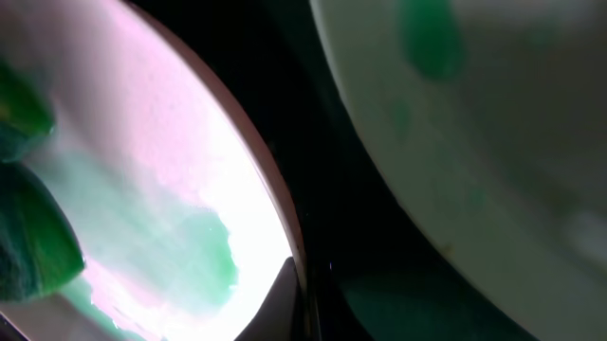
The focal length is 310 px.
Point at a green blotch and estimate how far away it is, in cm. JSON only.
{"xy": [432, 43], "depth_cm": 6.6}
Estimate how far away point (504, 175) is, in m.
0.071
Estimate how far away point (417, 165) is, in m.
0.072
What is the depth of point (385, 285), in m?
0.090
